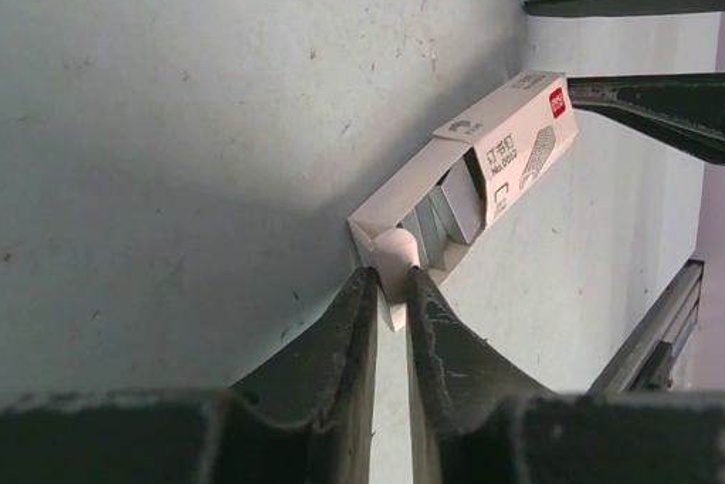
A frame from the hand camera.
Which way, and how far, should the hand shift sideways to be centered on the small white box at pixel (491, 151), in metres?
Right by 0.028 metres
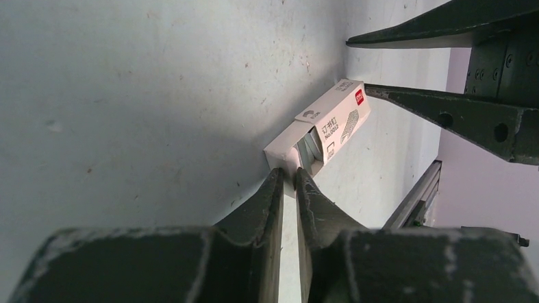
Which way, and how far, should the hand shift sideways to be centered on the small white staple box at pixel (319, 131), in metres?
Right by 0.016 metres
